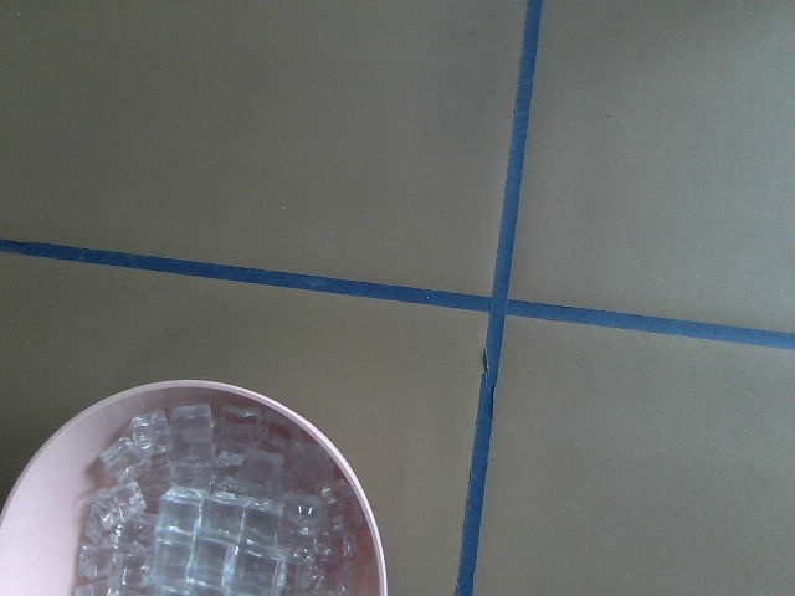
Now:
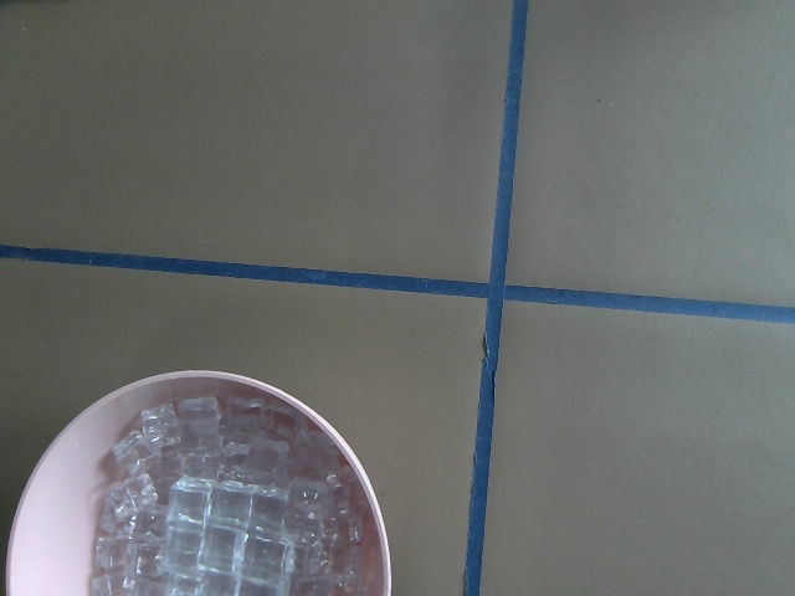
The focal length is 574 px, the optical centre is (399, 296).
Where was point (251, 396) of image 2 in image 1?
[246, 405]
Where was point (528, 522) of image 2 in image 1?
[522, 540]
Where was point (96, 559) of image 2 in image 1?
[79, 568]
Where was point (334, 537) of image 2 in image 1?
[327, 552]
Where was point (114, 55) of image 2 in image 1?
[114, 46]
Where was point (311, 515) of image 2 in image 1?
[304, 531]
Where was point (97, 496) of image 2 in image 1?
[82, 502]
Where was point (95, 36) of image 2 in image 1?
[94, 25]
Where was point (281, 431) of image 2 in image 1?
[276, 442]
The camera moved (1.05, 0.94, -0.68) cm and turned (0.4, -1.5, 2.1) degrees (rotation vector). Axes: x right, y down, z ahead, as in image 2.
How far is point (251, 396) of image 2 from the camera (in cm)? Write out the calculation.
Match in image 1: (246, 405)
Lens distortion: small
Corrected for the turn = (246, 405) rotated by (-0.4, 1.5, -2.1) degrees = (266, 414)
Disparity in y = 414 - 396 = 18 px
Pixels from centre = 414 - 296 = 118 px
Depth = (focal length * move down - pixels from centre * move ahead) / disparity = (574 * 0.94 - 118 * (-0.68)) / 18 = (539.56 - (-80.24)) / 18 = 619.8 / 18 = 34.4 cm
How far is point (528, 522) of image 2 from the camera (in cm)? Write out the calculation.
Match in image 1: (522, 540)
Lens distortion: small
Corrected for the turn = (522, 540) rotated by (-0.4, 1.5, -2.1) degrees = (547, 541)
Disparity in x = 547 - 528 = 19 px
Pixels from centre = 547 - 399 = 148 px
Depth = (focal length * move right - pixels from centre * move ahead) / disparity = (574 * 1.05 - 148 * (-0.68)) / 19 = (602.7 - (-100.64)) / 19 = 703.34 / 19 = 37.0 cm
